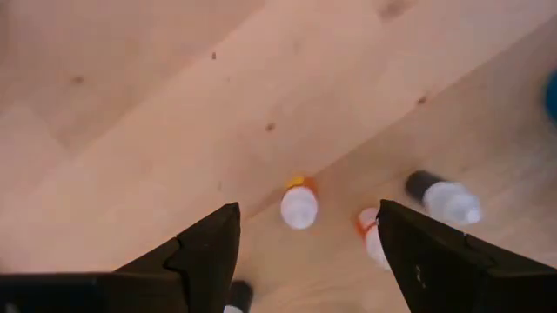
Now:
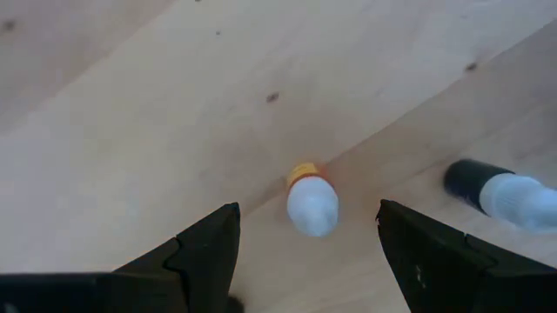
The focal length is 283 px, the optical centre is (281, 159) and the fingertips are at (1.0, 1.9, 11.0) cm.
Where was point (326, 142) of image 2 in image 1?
[312, 159]
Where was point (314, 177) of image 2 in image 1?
[301, 187]
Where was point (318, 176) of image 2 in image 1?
[304, 186]
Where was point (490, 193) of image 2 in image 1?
[428, 197]
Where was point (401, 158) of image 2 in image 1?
[371, 170]
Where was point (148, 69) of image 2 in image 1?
[177, 108]
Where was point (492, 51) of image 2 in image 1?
[438, 86]
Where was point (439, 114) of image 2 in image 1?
[398, 136]
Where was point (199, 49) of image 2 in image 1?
[215, 92]
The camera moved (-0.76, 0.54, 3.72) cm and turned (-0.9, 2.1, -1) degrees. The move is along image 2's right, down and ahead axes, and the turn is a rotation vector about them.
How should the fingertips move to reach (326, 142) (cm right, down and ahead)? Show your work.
In image 1: (312, 159)
Lens distortion: small
Corrected for the turn = (312, 159) rotated by (0.9, -2.1, 1) degrees = (302, 155)
Parallax in x = 302 − 326 = -24 px
Pixels from centre = 302 − 281 = 21 px
Depth = (focal length × move right − pixels from centre × move ahead) ÷ parallax = (283 × (-0.76) − 21 × 3.72) ÷ (-24) = (-215.08 − 78.12) ÷ (-24) = -293.2 ÷ (-24) = 12.2 cm
Right of the camera = (x − centre x) × depth ÷ focal length = (326 − 281) × 12.2 ÷ 283 = 1.9 cm
Down from the camera = (y − centre y) × depth ÷ focal length = (142 − 159) × 12.2 ÷ 283 = -0.7 cm
Offset = (right, down, depth) − fingertips = (1.9, -0.7, 12.2) − (1.0, 1.9, 11.0) = (0.9, -2.6, 1.2) cm
Would closing now pinch that exact spot? no
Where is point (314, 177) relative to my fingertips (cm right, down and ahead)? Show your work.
In image 1: (301, 187)
Lens distortion: small
Corrected for the turn = (301, 187) rotated by (0.9, -2.1, 1) degrees = (290, 183)
Parallax in x = 290 − 314 = -24 px
Pixels from centre = 290 − 281 = 9 px
Depth = (focal length × move right − pixels from centre × move ahead) ÷ parallax = (283 × (-0.76) − 9 × 3.72) ÷ (-24) = (-215.08 − 33.48) ÷ (-24) = -248.56 ÷ (-24) = 10.4 cm
Right of the camera = (x − centre x) × depth ÷ focal length = (314 − 281) × 10.4 ÷ 283 = 1.2 cm
Down from the camera = (y − centre y) × depth ÷ focal length = (177 − 159) × 10.4 ÷ 283 = 0.7 cm
Offset = (right, down, depth) − fingertips = (1.2, 0.7, 10.4) − (1.0, 1.9, 11.0) = (0.2, -1.2, -0.6) cm
Would closing now pinch that exact spot? maybe
